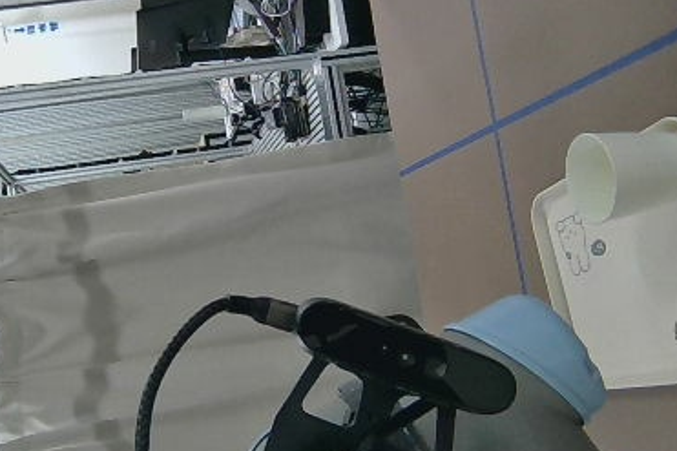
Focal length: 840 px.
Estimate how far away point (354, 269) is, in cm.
202.6
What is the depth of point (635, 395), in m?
0.835
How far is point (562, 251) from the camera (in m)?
0.931
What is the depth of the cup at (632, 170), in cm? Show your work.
Real size ~ 6.4 cm
Edge pixels: (630, 134), (636, 212)
Size in the image = sqrt((636 - 630)**2 + (212 - 134)**2) = 78 px
Distance from the camera = focal length * real size / size in the image = 840 * 6.4 / 78 = 68.9 cm
